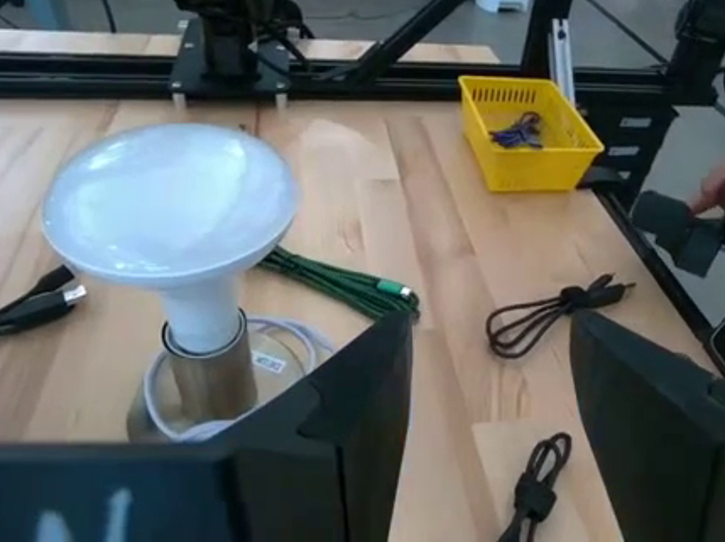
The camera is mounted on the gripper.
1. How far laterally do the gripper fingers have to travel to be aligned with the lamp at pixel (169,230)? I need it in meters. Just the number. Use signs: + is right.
-0.113
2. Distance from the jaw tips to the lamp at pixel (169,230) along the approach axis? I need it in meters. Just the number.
0.094
